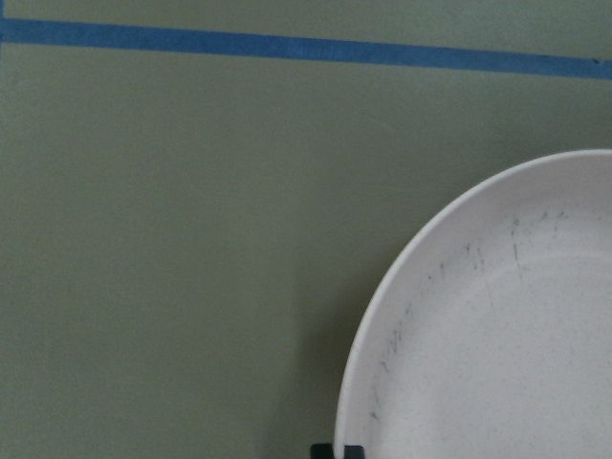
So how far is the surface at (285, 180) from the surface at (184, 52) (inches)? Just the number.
2.6
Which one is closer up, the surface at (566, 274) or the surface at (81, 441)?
surface at (81, 441)
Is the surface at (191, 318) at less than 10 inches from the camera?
Yes.
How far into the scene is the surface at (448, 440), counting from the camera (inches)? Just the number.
6.5
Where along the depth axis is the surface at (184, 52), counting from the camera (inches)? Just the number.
7.0
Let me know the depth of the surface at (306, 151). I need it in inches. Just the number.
7.1
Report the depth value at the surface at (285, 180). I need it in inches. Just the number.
7.0
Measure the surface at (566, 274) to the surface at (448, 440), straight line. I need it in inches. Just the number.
3.3
